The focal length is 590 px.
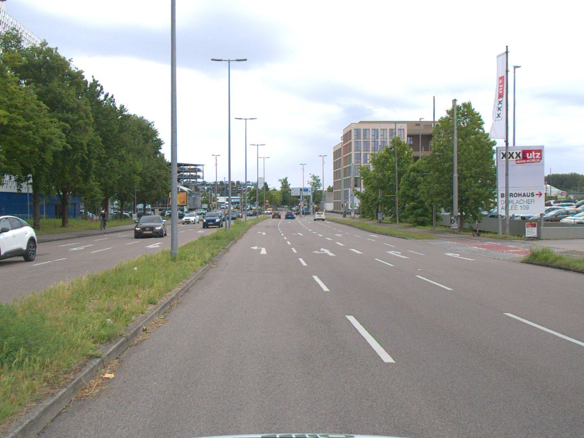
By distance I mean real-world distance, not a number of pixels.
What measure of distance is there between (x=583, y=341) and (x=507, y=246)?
24.1 m

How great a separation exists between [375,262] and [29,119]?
28.9m

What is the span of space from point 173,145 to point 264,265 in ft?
14.6

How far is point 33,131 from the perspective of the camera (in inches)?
1571

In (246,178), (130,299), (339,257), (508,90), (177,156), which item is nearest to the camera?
(130,299)

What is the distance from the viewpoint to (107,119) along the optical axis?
189 ft

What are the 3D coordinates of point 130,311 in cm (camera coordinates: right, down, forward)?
(-224, 122, 813)

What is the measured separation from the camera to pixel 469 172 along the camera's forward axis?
152 feet

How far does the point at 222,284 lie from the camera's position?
42.2ft

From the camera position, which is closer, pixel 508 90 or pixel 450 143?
pixel 508 90

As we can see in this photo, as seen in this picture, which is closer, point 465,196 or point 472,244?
point 472,244

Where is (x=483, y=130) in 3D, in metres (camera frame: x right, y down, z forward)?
(15.13, -6.63, 46.86)

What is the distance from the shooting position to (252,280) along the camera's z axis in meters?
13.9

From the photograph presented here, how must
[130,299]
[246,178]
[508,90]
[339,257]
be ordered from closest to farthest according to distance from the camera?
[130,299] → [339,257] → [508,90] → [246,178]

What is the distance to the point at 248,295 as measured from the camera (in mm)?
11542

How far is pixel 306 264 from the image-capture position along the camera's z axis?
18.5m

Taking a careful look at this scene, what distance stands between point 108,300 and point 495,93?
3436 centimetres

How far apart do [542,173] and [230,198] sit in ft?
69.9

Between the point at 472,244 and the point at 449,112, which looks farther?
the point at 449,112

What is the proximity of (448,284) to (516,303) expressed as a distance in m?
2.88

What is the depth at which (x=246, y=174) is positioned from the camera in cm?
7074

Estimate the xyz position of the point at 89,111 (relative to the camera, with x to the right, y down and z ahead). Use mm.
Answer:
(-16870, -8533, 48526)

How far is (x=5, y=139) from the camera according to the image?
130 ft
